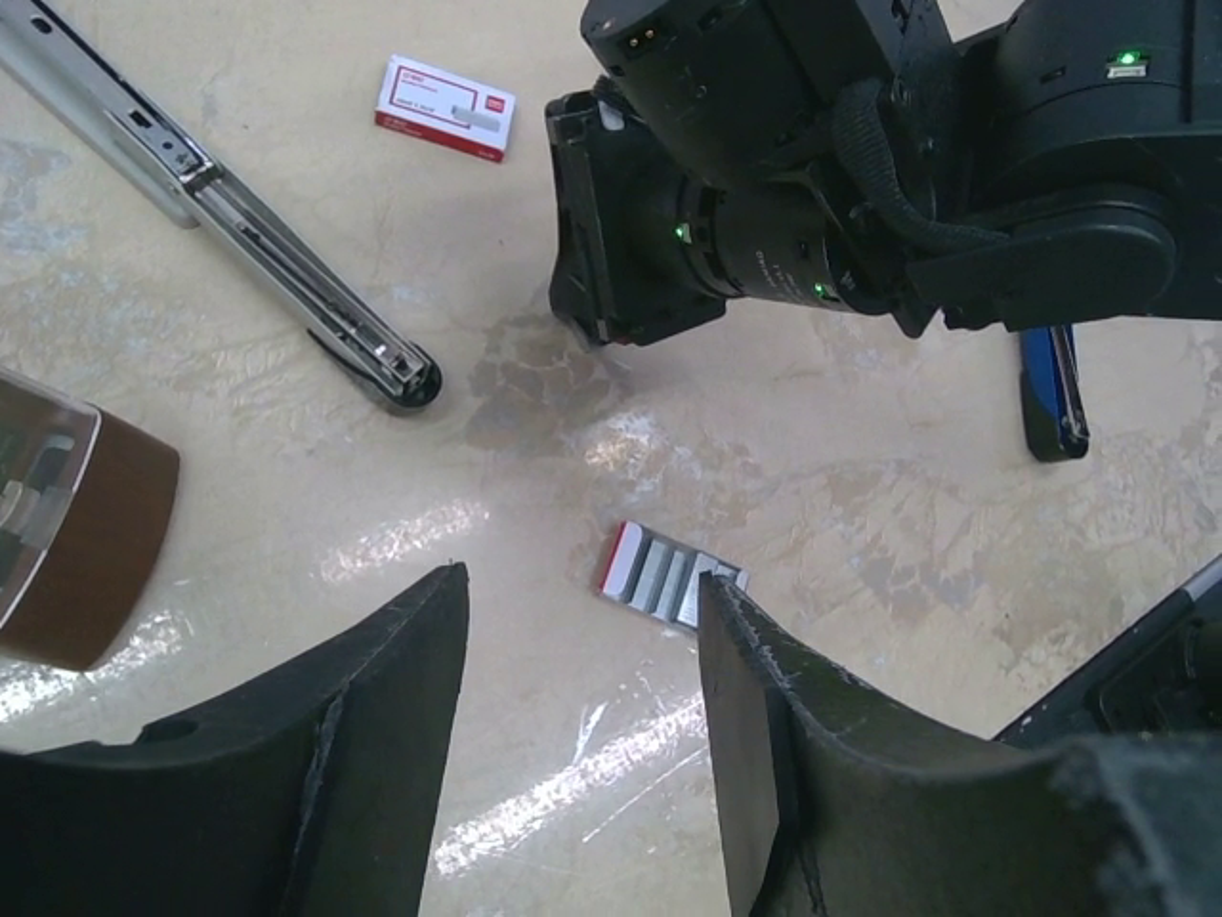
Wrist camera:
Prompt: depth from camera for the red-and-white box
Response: Around 15 in

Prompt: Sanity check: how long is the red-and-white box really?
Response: Around 3 in

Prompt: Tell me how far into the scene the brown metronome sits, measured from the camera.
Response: Around 10 in

